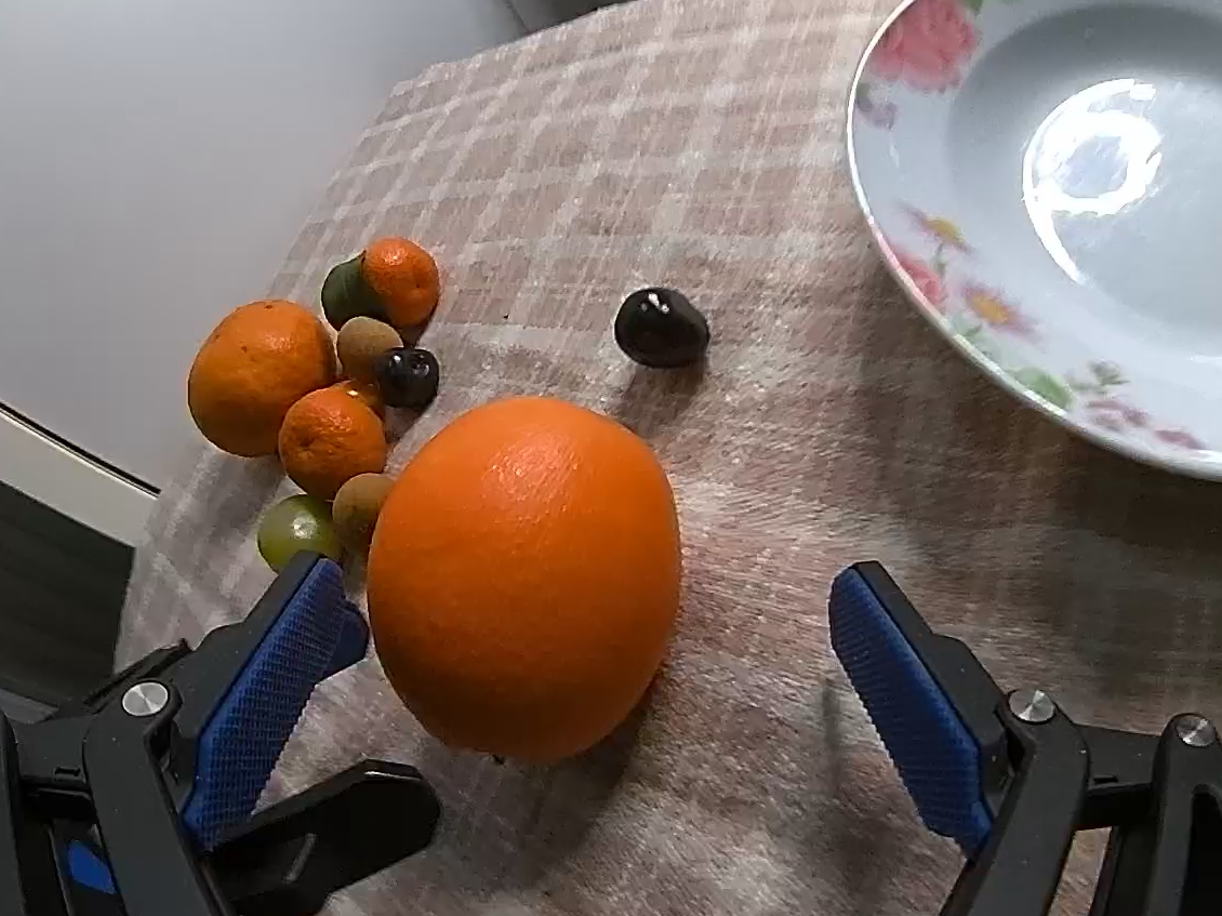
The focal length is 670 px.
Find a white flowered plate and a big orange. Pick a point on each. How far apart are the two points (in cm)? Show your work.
White flowered plate: at (1137, 228), depth ≈ 11.7 cm
Big orange: at (523, 546), depth ≈ 11.0 cm
Difference across the image ≈ 16.0 cm
Depth difference = 11.7 - 11.0 = 0.7 cm
Total distance = √(difference across the image² + depth difference²) = √(16.0² + 0.7²) = 16.0 cm
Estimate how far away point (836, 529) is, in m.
0.14
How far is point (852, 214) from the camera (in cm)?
17.7
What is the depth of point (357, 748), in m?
0.18
